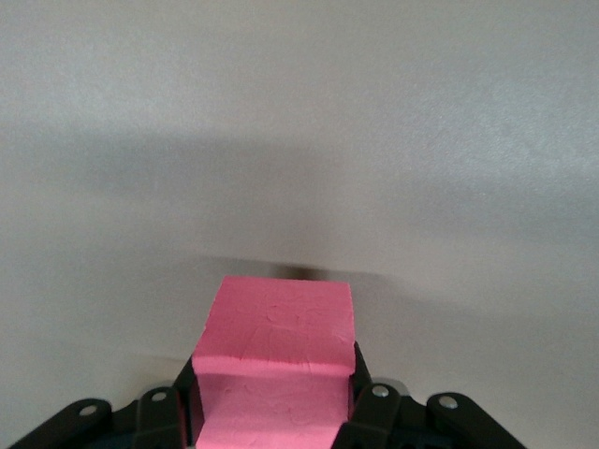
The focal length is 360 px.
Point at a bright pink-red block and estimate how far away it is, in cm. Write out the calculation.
Pixel: (275, 362)
Edges: (193, 362), (354, 362)
Size in pixels = 354 - 193 = 161 px
Physical size ≈ 5.7 cm
Distance = focal length × physical size / size in pixels = 360 × 5.7 / 161 = 12.7 cm
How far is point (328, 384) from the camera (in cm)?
12.5
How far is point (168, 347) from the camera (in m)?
0.232
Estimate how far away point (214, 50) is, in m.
0.194
